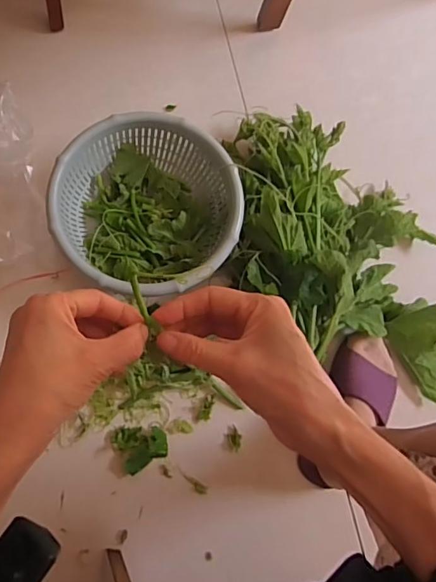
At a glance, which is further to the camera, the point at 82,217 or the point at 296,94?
the point at 296,94

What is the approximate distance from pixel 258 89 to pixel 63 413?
797 mm

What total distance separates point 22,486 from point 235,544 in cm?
30.7

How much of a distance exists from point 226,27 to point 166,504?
85.1 centimetres

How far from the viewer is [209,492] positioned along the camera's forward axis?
737 millimetres

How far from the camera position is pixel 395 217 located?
33.34 inches

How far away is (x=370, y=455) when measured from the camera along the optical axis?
0.990 ft

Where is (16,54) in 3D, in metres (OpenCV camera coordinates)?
(-0.387, -0.457, 0.839)

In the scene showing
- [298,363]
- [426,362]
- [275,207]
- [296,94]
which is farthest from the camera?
[296,94]

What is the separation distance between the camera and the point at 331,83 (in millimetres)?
921

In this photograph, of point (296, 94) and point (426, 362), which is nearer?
point (426, 362)

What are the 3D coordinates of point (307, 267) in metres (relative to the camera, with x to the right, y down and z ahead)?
(0.121, -0.039, 0.734)

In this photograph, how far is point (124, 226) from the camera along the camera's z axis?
74.8cm

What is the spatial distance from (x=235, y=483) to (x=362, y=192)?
1.694ft

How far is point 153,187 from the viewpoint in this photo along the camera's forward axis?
783 millimetres

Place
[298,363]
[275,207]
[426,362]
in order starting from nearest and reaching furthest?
[298,363], [275,207], [426,362]

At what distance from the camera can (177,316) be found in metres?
0.34

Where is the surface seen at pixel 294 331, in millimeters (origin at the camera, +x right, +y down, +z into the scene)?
(44, 23, 326)

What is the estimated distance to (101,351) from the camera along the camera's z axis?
291 mm

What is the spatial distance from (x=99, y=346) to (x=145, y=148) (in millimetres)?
577

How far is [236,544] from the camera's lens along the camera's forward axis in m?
0.73

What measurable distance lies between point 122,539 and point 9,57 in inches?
33.16

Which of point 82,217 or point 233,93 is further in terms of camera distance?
point 233,93
